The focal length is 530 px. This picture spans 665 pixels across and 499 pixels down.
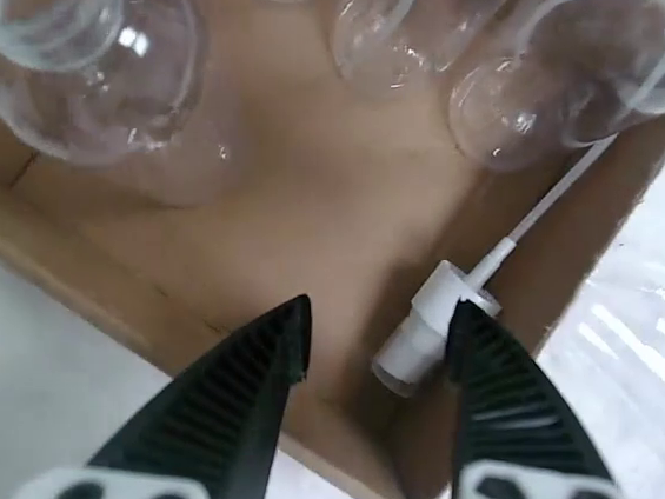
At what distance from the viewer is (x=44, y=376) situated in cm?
18.9

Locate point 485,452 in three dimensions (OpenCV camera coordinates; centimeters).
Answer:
(2.5, 3.3, 8.6)

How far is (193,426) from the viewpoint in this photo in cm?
9.3

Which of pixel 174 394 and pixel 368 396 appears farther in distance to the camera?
pixel 368 396

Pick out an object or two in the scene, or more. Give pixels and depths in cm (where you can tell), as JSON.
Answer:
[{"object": "bottle bases", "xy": [88, 73]}, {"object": "box wall", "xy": [135, 297], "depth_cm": 17.1}, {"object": "box floor", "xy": [300, 225], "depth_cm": 20.1}]

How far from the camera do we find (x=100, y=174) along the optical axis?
196 millimetres

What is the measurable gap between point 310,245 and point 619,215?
0.104m

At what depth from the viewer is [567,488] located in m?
0.076

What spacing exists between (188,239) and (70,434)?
0.080m

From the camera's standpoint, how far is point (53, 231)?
18.0cm

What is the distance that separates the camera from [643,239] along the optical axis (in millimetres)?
203

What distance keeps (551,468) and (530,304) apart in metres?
0.094

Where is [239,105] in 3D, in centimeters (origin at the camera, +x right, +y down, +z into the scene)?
(-3.5, -5.4, 20.2)

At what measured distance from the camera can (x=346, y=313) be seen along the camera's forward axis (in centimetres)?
20.0

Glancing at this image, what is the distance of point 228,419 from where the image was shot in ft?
0.318

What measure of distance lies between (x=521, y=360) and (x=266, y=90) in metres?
0.141

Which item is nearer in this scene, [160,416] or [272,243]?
[160,416]

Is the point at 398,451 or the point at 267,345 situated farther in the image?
the point at 398,451
